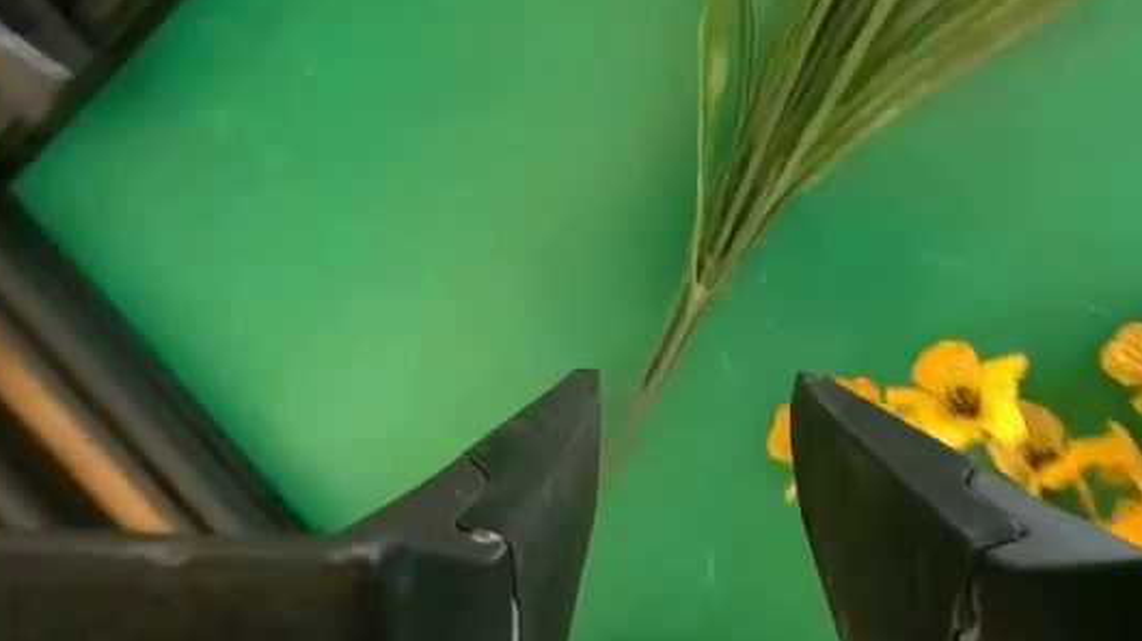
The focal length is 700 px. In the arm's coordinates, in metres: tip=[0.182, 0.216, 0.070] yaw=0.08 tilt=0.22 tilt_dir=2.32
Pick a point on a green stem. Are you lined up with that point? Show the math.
Green stem: pixel (683, 307)
Going straight down, the gripper lands at: (715, 301)
Gap right in the picture ≈ -0.008 m
Gap up in the picture ≈ -0.002 m
Picture right, in the arm's axes = (cos(yaw), sin(yaw)) = (cos(0.08), sin(0.08)) = (0.997, 0.080)
Picture up, in the arm's axes = (-sin(yaw), cos(yaw)) = (-0.080, 0.997)
Move = gap right × picture right + gap up × picture up = -0.008 × (0.997, 0.080) + (-0.002) × (-0.080, 0.997) = (-0.008, -0.003) m
Goal = tip + move = (0.182, 0.216) + (-0.008, -0.003) = (0.174, 0.213) m
Distance to move = √((-0.008)² + (-0.003)²) = 0.009 m
Lined up (within 0.02 m)? 0.009 < 0.02, so yes
